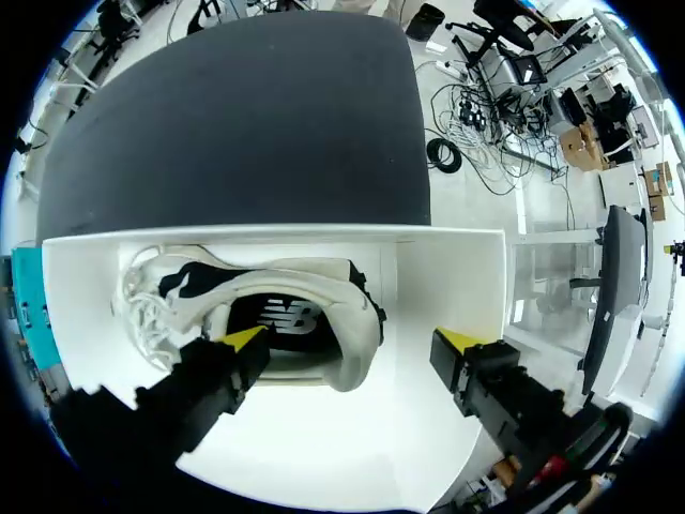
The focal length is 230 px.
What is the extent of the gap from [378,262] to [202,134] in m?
0.250

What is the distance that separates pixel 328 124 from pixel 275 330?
20.7 cm

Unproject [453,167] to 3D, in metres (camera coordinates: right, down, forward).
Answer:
(0.549, -0.440, 1.020)

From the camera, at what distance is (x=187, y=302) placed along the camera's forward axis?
120 millimetres

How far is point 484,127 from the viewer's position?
1003mm

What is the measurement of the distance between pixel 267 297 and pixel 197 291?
0.057 metres

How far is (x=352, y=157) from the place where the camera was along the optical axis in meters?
0.216

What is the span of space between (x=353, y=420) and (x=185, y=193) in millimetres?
327

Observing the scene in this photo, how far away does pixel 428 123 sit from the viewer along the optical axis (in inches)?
39.61

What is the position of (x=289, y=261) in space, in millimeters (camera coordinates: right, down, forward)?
(-53, 8, 202)

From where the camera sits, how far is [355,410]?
0.708ft

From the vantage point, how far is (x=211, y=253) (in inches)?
7.80

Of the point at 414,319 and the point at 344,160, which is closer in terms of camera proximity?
the point at 414,319

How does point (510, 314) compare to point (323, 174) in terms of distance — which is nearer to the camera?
point (323, 174)

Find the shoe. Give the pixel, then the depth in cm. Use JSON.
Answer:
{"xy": [246, 311], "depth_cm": 16.3}

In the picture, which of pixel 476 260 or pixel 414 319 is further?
pixel 414 319

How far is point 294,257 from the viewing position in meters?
0.207

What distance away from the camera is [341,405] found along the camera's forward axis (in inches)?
8.44
